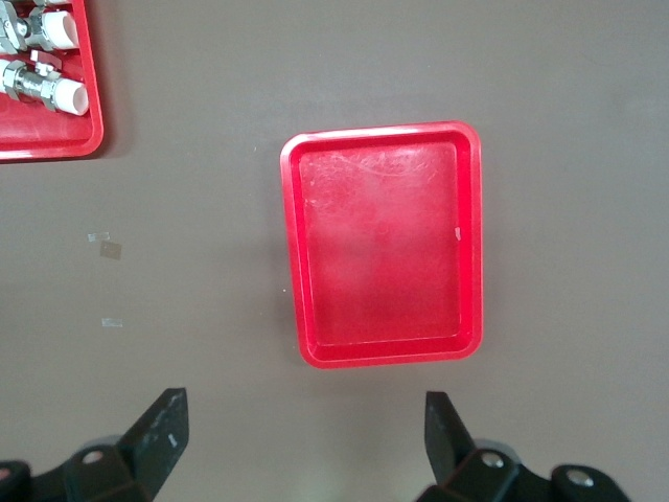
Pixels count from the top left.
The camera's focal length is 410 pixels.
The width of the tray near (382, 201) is 0.267 m.
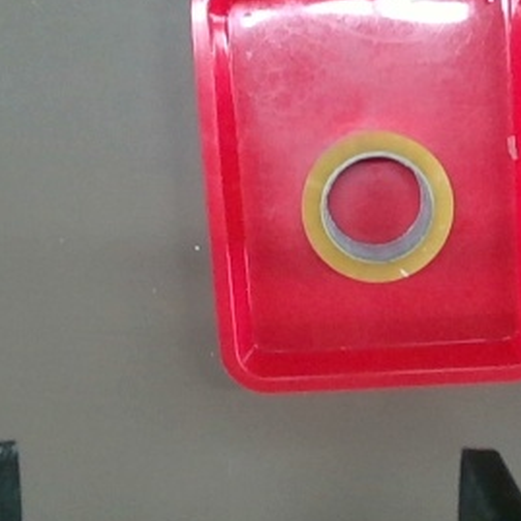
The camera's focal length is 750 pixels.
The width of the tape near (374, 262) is 0.113 m.
